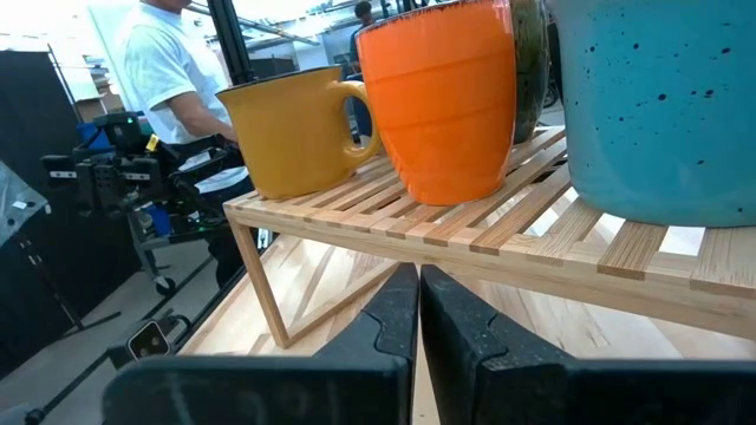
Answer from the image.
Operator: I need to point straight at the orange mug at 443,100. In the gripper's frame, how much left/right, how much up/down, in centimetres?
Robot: 2.3 centimetres right and 4.0 centimetres up
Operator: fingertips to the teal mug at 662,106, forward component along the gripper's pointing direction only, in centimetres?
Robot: around 4.9 centimetres
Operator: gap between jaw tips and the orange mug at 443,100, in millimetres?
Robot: around 128 millimetres
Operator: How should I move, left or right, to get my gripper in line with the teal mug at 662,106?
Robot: right
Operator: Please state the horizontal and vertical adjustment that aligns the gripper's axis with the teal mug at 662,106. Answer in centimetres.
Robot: 9.3 centimetres right and 4.4 centimetres up
